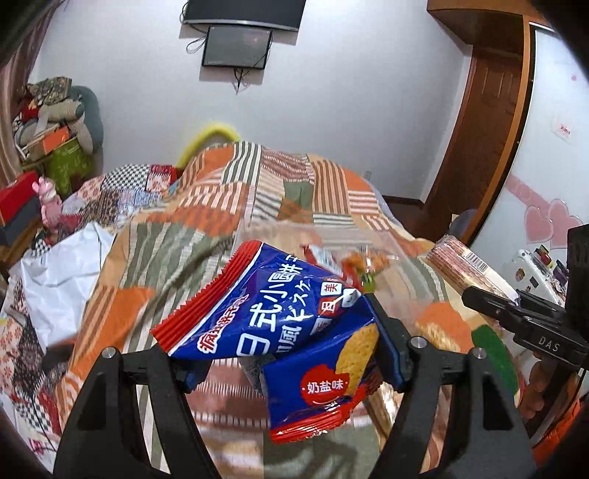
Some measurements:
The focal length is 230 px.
[request] Work out how far the cracker sleeve at pixel (464, 265) is from the camera's viewpoint. Spell it out.
[reply] One hundred sixty-five millimetres
[request] What's the depth to the spot at pixel (216, 180)? Spell it out.
[reply] Five hundred eighty-seven millimetres
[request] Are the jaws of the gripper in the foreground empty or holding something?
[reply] They are holding snack packets.
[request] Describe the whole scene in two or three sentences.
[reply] A black gripper holds shiny blue and red snack packets above a bed covered with a striped patchwork spread in orange, green and white. More packaged items lie on the bed, while soft toys are piled to the left and a second black gripper reaches in from the right. Behind the bed is a pale wall with dark screens mounted high up, and a brown wooden door stands to the right.
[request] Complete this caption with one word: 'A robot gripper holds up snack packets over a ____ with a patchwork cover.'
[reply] Bed
[request] Could you check if the blue biscuit bag at pixel (272, 313) is closer to the camera than 50 millimetres?
[reply] No
